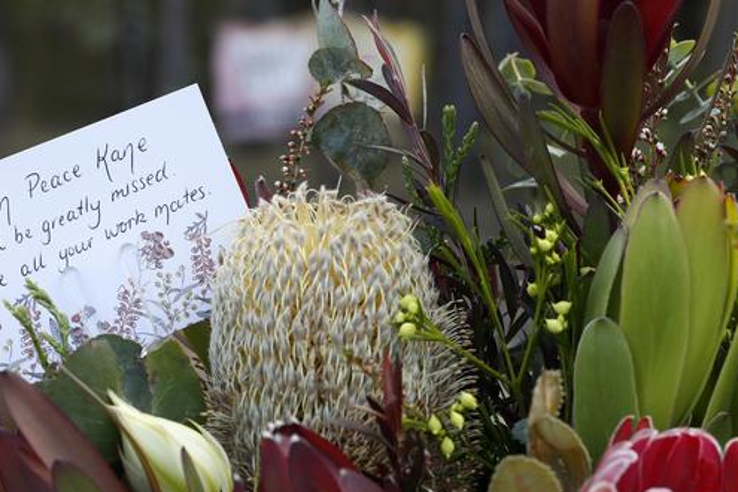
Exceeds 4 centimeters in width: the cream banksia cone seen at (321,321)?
yes

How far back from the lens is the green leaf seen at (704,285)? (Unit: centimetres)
70.0

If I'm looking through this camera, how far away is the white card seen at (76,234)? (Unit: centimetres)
81.8

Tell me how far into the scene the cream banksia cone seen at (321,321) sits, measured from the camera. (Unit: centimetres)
72.2

